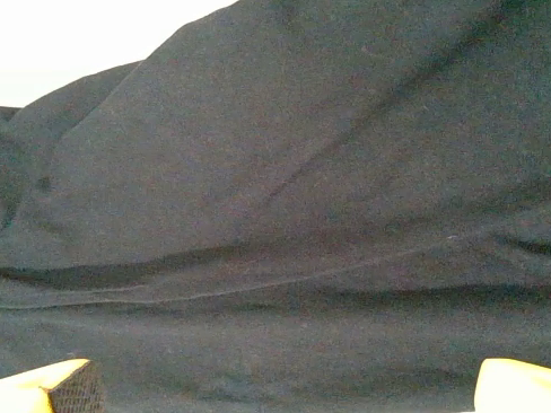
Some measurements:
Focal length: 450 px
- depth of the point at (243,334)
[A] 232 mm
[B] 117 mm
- [A]
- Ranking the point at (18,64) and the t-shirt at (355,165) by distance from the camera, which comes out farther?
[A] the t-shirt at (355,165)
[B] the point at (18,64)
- [B]
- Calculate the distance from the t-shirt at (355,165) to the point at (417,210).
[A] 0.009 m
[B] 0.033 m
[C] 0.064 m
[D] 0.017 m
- [B]
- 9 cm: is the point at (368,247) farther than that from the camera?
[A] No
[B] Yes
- [B]
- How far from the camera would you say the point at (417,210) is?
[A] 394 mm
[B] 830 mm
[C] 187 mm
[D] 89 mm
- [C]
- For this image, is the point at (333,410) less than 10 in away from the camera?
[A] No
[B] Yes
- [B]
